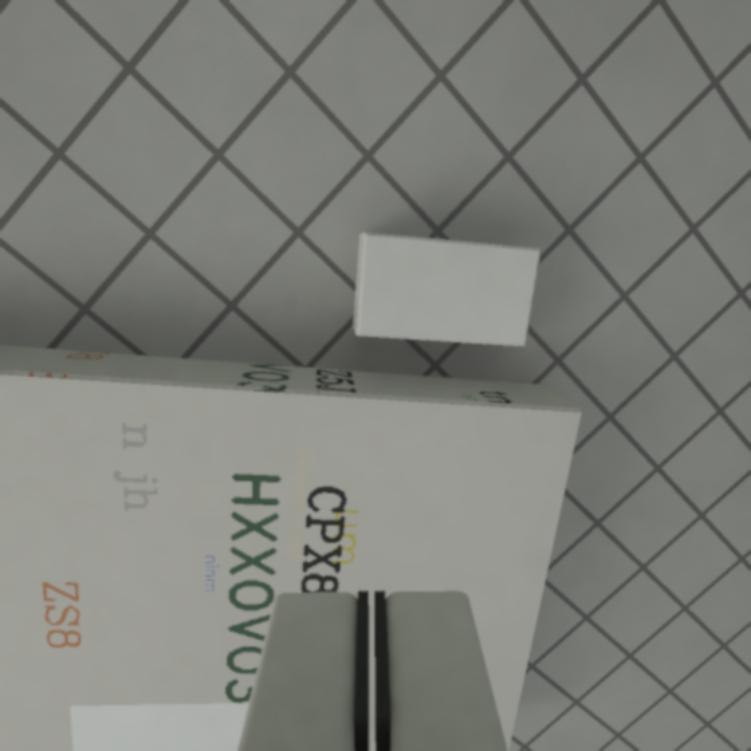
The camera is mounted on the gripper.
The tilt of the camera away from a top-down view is 16°.
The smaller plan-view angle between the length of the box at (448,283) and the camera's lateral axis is 5°.
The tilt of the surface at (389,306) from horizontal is 0°.
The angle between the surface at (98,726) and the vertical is 90°.
